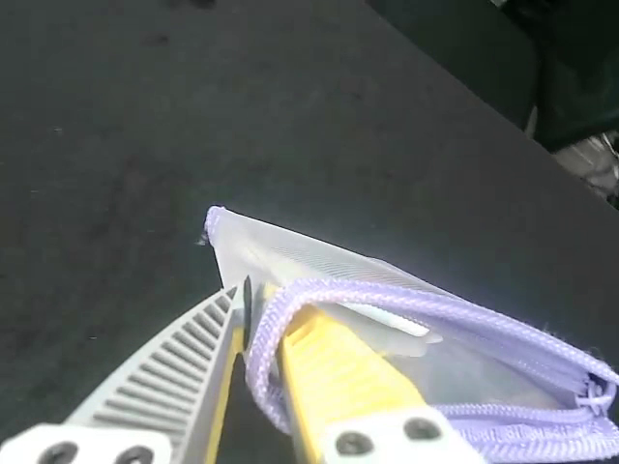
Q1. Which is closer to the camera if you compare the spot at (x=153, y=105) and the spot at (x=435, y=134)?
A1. I'd say the spot at (x=153, y=105).

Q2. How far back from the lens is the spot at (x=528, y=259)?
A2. The depth is 31.9 cm.

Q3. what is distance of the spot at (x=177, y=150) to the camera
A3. About 28.3 cm from the camera.

